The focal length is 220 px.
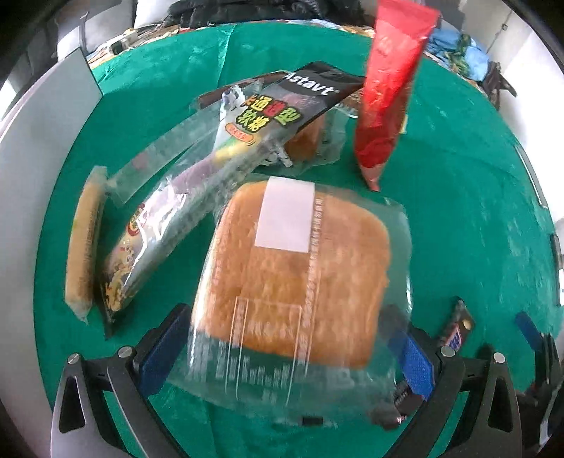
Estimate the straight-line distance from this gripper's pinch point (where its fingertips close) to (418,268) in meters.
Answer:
0.10

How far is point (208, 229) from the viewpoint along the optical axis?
0.417ft

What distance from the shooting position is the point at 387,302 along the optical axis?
0.251 ft

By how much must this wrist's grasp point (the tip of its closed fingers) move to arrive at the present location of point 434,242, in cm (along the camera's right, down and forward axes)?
(11.7, -3.4, 0.9)

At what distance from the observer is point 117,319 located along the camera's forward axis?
10.4 centimetres

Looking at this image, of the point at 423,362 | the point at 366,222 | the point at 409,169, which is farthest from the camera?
the point at 409,169

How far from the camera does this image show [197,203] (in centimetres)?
9.1

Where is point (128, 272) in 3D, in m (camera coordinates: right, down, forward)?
(-0.083, 0.016, 0.094)

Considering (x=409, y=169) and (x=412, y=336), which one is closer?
(x=412, y=336)

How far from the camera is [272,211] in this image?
85 millimetres

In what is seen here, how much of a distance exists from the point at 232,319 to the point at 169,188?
7.1cm

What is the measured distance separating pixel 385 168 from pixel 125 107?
0.28 meters

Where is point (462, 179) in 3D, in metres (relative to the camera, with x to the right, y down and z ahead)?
(0.189, -0.066, 0.165)

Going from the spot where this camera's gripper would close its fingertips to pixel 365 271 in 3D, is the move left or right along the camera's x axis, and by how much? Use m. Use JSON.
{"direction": "right", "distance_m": 0.031}

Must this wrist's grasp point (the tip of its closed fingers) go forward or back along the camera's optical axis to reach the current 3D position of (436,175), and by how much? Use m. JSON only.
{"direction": "forward", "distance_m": 0.030}

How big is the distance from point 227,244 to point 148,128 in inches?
6.45

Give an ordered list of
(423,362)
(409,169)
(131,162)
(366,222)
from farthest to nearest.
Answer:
(409,169) → (131,162) → (366,222) → (423,362)

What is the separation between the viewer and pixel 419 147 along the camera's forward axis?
16.9cm

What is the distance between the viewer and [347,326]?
2.84 inches

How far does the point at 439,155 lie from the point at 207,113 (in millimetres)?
224

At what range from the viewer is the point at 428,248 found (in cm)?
13.7

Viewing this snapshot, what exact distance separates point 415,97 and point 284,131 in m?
0.25

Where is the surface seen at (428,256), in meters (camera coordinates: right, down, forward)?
(0.107, 0.010, 0.135)

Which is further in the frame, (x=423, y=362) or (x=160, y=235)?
(x=160, y=235)

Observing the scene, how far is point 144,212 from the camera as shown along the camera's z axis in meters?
0.10

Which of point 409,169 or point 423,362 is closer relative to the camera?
point 423,362

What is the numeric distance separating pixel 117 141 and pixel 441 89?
0.48 metres
